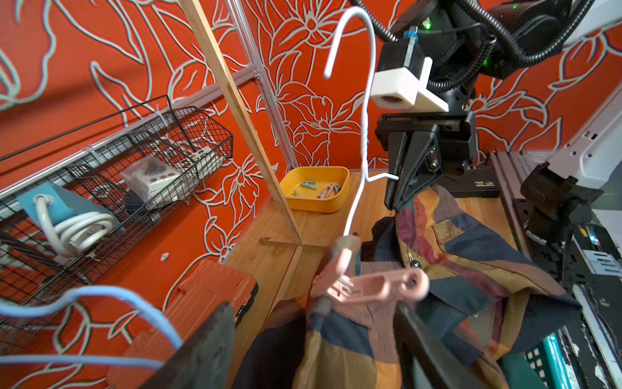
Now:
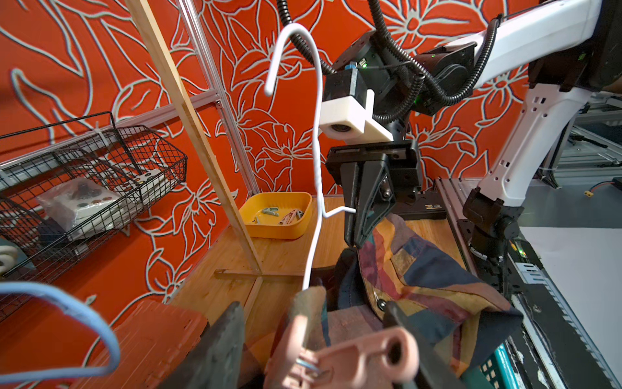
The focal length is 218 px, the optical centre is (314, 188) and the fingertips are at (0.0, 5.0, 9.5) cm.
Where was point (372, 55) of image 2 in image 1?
[437, 13]
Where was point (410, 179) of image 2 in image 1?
[461, 152]
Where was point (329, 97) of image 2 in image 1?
[382, 67]
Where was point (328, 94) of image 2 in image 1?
[382, 64]
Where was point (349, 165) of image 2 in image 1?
[397, 133]
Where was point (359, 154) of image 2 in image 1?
[409, 123]
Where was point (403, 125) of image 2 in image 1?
[464, 92]
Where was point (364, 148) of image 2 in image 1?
[415, 118]
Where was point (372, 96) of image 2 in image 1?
[429, 64]
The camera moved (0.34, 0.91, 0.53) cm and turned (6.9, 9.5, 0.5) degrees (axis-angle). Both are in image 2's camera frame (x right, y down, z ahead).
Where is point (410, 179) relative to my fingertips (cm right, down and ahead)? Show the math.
In image 1: (461, 152)
Lens distortion: small
With the camera's turn undone = (461, 152) rotated by (-6.9, -9.5, -0.5) degrees = (412, 180)
Parallax in x = 412 - 410 = 2 px, too small to triangulate
Depth ~ 23.2 cm
Right of the camera ~ 10.2 cm
Down from the camera ~ -0.8 cm
Offset = (right, down, depth) - fingertips = (10.2, -0.8, 23.2) - (0.0, 5.0, 9.5) = (10.2, -5.8, 13.7) cm
If I closed now, would that point be between the fingertips? no
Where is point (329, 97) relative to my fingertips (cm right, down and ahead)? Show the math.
In image 1: (382, 67)
Lens distortion: small, but non-square pixels can throw off triangulation
Depth ~ 18.2 cm
Right of the camera ~ 1.2 cm
Down from the camera ~ -7.1 cm
Offset = (right, down, depth) - fingertips = (1.2, -7.1, 18.2) - (0.0, 5.0, 9.5) = (1.2, -12.1, 8.7) cm
If I closed now, would that point be between the fingertips? no
